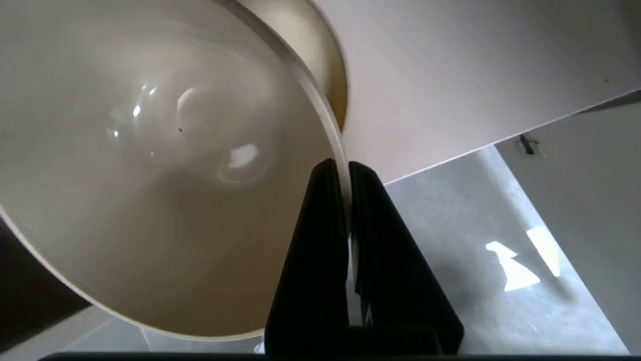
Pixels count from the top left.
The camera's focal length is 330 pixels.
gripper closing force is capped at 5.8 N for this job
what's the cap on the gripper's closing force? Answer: the closing force is capped at 5.8 N.
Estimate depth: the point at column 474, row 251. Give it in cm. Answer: About 62.1 cm.
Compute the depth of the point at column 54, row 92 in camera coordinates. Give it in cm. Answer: I'd say 14.8 cm.
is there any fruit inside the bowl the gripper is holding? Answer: no, it's empty
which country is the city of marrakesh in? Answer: marrakesh is in morocco.
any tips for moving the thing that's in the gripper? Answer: keep a steady grip on the rim and move slowly so it doesn't swing or slip.
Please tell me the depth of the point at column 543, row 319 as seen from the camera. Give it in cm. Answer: The camera is 61.4 cm from the point at column 543, row 319.
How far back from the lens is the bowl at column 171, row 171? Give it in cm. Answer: The depth is 18.2 cm.
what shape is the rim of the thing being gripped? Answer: its rim is round.
